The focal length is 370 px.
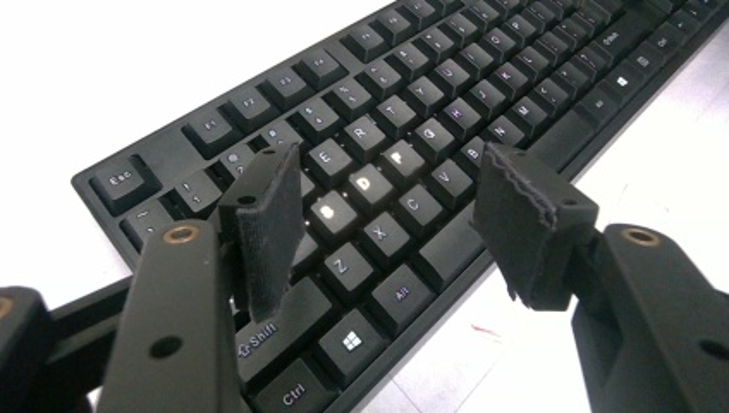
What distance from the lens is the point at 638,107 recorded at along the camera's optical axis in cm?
19.3

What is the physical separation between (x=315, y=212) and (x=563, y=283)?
0.085 meters

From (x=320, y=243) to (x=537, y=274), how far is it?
78mm

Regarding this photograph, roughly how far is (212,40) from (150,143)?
80 millimetres

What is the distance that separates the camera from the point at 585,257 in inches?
2.94

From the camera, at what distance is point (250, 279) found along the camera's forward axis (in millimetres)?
82

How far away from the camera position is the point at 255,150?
15.2 centimetres

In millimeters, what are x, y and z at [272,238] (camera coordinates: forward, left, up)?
(86, 21, -7)

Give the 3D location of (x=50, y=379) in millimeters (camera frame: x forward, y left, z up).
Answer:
(61, 52, -29)

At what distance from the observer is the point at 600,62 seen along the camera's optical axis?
194mm

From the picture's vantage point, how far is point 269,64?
7.59 inches

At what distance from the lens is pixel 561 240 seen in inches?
3.03

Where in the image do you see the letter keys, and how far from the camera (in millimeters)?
[370, 183], 146 millimeters

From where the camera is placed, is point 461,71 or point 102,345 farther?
point 461,71

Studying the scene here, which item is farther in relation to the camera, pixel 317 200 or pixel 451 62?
pixel 451 62

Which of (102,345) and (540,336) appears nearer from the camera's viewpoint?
(102,345)

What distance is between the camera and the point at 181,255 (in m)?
0.071
